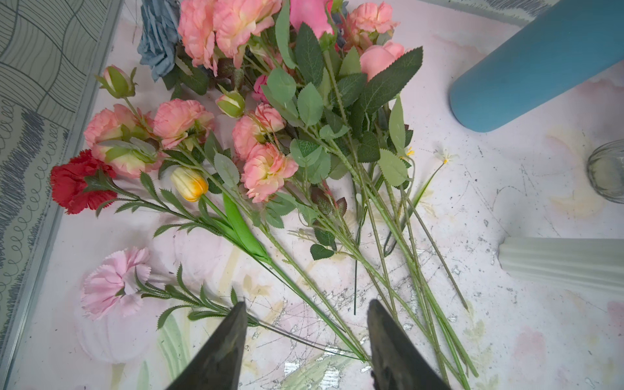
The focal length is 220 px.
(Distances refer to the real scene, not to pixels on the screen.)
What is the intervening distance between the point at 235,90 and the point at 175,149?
96mm

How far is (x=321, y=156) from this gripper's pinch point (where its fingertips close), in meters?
0.186

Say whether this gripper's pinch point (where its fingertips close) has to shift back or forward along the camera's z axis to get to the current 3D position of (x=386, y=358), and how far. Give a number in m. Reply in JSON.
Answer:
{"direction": "back", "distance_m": 0.020}

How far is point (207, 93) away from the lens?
1.027ft

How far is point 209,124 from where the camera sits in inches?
10.81

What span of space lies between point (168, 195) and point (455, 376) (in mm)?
431

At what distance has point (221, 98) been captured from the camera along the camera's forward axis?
24.5cm

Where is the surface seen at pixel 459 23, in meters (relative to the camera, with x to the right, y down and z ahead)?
(0.279, -0.285, 0.400)

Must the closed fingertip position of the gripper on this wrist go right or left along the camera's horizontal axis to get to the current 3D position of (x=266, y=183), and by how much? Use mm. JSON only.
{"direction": "left", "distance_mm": 47}

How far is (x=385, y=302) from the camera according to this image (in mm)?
297

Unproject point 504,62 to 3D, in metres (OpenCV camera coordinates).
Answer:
(0.250, -0.150, 0.275)

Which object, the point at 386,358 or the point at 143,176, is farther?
the point at 143,176

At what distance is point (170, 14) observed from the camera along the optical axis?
237 mm

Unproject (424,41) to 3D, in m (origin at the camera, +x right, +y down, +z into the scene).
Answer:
(0.206, -0.244, 0.382)

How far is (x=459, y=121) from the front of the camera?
13.96 inches

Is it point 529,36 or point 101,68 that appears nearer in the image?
point 529,36

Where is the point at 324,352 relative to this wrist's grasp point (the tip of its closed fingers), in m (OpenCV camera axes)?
(0.022, 0.145, 0.186)

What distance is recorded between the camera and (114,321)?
255mm

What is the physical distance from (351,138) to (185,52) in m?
0.222

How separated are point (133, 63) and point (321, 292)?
396 mm

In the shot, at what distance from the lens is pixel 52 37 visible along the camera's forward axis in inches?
11.14

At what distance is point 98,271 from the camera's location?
21.6cm

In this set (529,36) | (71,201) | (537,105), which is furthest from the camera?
(537,105)

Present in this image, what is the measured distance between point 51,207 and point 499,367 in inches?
25.43

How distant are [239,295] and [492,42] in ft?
1.926

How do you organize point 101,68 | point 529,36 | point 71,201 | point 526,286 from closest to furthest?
1. point 71,201
2. point 529,36
3. point 101,68
4. point 526,286

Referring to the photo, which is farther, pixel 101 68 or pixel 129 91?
pixel 101 68
